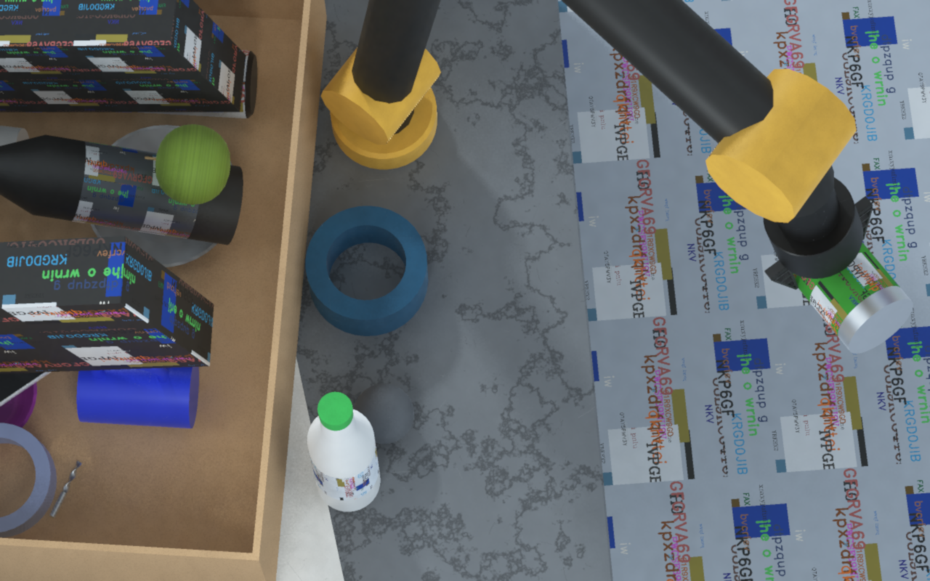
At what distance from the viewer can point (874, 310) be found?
218.9cm

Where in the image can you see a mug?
(139, 396)

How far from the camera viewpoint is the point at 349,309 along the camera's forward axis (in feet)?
8.355

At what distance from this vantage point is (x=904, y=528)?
3.322m

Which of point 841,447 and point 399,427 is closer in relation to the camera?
point 399,427

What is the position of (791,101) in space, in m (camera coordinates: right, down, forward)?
(0.242, -0.140, 2.003)

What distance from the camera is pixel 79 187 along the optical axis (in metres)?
2.488

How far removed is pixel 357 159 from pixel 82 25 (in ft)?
1.119

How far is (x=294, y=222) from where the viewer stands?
2.486 metres

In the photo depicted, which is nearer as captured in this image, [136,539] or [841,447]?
[136,539]

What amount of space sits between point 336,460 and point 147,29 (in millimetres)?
418

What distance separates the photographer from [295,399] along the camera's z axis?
2565mm

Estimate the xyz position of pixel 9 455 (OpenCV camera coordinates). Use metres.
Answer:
(-0.429, 0.156, 2.546)

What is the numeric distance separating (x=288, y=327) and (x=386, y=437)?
0.139 metres

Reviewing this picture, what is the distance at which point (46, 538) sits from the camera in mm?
2518

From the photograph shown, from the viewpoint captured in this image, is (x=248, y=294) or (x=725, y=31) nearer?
(x=248, y=294)

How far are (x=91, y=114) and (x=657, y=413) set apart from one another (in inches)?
39.07

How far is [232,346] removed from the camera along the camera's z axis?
8.464 ft
